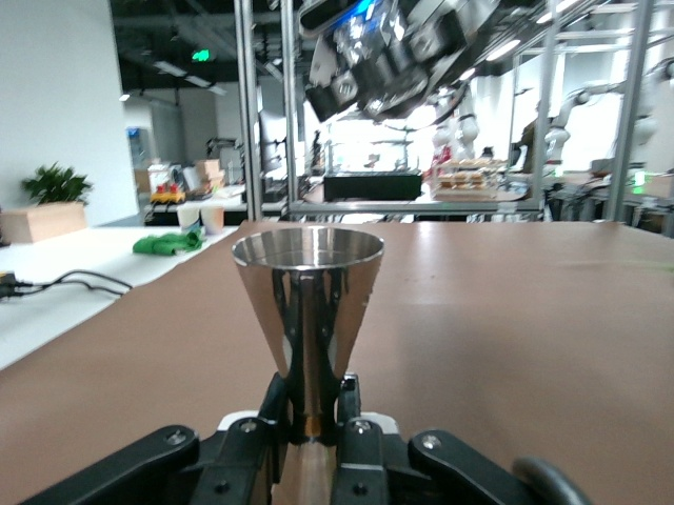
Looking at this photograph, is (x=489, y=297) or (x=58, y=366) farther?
(x=489, y=297)

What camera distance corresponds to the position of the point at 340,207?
1.908m

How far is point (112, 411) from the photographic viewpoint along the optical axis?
1.214 ft

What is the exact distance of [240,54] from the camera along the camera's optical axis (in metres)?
1.223

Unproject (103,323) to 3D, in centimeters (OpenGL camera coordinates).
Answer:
(-33.3, -9.4, -57.0)

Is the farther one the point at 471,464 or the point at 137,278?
the point at 137,278

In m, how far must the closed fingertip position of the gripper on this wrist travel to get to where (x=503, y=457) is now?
0.218

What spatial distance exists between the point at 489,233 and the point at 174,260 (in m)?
0.839

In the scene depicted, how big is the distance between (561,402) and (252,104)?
1.177 metres

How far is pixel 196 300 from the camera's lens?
2.151ft

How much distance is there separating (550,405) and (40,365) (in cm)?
53.6

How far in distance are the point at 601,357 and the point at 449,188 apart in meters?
1.822

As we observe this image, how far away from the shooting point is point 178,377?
1.404 feet

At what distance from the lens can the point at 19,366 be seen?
0.453 metres

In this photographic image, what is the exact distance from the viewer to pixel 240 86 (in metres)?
1.247

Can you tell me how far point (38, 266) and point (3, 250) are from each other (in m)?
0.277

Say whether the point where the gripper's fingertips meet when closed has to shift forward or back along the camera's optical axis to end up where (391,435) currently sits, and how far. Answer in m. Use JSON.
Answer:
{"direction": "back", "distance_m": 0.043}

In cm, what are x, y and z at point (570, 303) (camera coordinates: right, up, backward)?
(34.9, -7.1, -61.6)

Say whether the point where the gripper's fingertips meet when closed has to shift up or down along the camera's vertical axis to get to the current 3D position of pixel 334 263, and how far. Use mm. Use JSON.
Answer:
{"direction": "up", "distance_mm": 60}

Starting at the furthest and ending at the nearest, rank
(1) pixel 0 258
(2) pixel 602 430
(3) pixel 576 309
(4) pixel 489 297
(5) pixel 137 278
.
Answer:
(1) pixel 0 258 → (5) pixel 137 278 → (4) pixel 489 297 → (3) pixel 576 309 → (2) pixel 602 430

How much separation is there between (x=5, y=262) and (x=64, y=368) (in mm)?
704

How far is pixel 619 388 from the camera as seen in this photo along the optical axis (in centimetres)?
39.5

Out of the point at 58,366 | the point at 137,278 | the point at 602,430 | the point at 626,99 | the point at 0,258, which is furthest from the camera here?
the point at 626,99

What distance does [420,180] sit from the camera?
200.5 centimetres

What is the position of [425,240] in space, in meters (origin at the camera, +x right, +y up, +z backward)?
(0.225, 0.044, -1.073)

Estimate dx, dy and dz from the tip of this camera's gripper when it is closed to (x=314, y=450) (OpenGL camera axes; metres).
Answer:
(0.002, -0.001, 0.031)

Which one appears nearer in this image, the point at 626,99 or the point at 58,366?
the point at 58,366
